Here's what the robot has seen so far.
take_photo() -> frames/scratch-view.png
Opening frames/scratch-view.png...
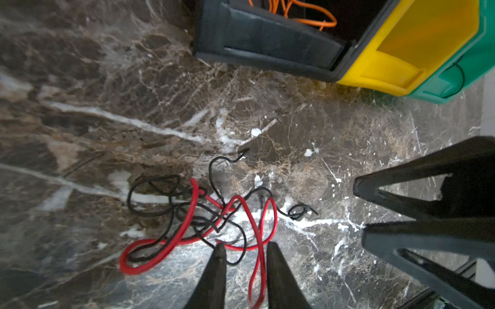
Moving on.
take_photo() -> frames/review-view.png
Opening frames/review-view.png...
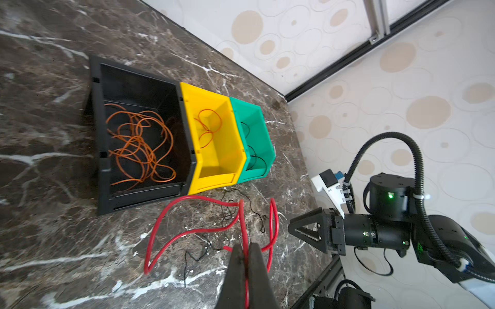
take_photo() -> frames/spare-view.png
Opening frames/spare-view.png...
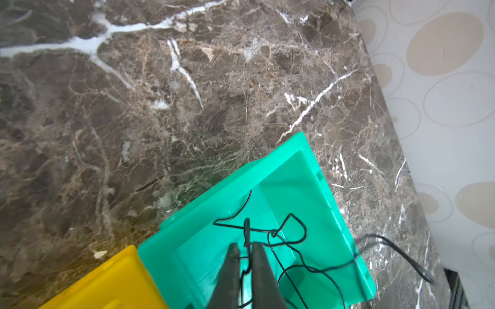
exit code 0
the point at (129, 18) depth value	15.7 centimeters
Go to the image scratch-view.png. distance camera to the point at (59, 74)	9.1 centimeters
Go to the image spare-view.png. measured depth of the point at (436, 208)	44.2 centimeters
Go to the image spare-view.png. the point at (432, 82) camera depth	38.1 centimeters
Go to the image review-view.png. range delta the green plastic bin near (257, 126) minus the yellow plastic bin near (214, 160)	8.0 centimeters
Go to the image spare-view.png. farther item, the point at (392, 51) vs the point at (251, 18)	the point at (392, 51)
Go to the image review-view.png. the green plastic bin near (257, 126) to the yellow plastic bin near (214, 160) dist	15.8 centimeters
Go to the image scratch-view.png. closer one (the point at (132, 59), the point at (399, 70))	the point at (132, 59)
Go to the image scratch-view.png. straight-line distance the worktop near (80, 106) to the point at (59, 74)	1.7 centimeters
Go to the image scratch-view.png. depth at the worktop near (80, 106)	9.5 centimeters
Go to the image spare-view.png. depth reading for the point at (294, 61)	26.1 centimeters
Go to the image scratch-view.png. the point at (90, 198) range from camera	9.9 centimeters
